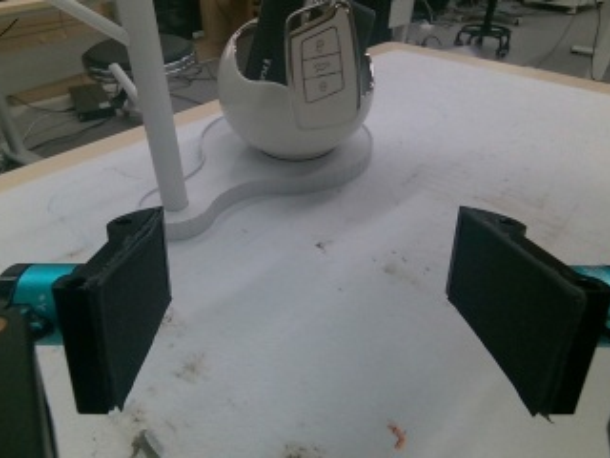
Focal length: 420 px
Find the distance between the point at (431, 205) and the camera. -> 34.8 cm
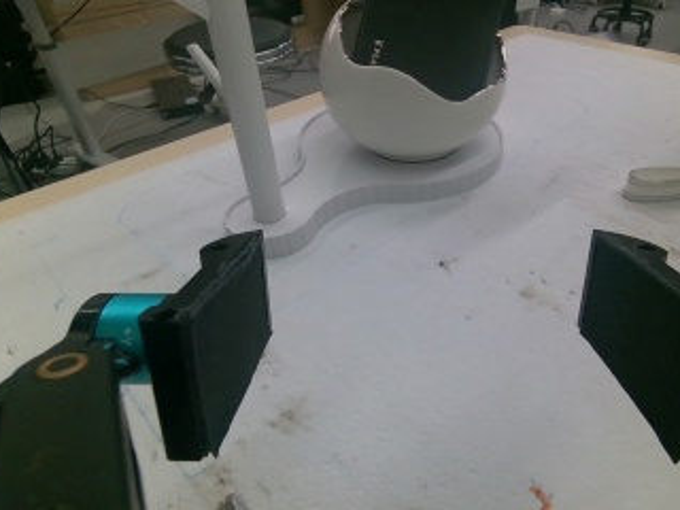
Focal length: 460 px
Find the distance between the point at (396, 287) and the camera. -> 26.2 cm
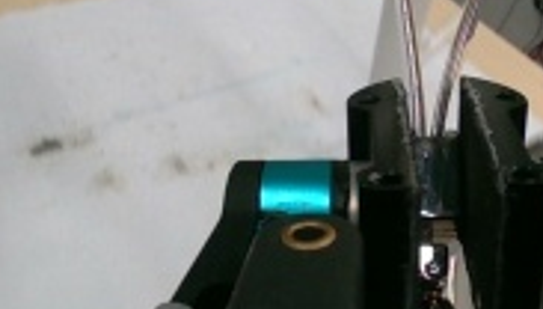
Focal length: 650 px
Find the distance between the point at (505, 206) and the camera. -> 8.3 cm
